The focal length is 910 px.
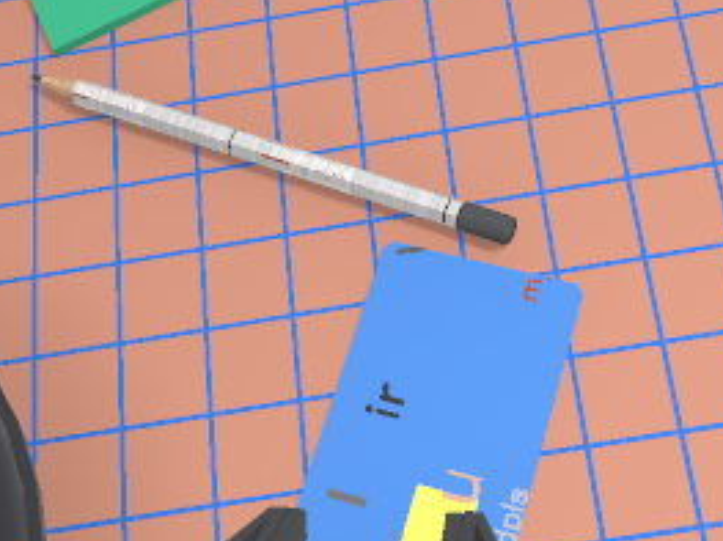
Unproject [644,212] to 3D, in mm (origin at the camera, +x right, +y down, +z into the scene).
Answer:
(74, -15, 232)

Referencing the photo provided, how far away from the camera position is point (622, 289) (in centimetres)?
22.5

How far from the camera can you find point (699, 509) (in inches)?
7.92

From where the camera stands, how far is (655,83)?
24.5 cm

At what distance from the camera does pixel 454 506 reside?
0.700 ft

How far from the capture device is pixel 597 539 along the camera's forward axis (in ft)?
0.669

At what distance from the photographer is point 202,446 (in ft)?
0.768

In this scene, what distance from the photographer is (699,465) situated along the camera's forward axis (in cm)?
20.5

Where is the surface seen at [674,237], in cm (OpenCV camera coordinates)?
(8.1, -0.9, 22.7)

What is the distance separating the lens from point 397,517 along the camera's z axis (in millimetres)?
215
